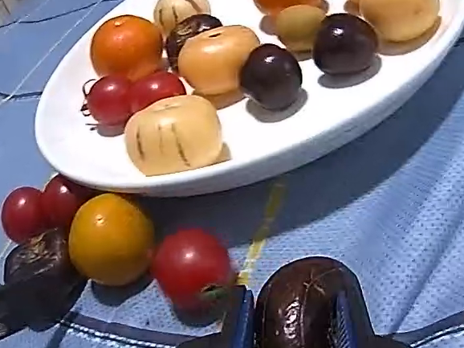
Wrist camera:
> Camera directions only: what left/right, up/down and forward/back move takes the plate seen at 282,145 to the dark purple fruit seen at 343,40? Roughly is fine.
3 cm right, then 5 cm up, then 5 cm forward
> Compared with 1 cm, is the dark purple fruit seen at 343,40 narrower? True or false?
False
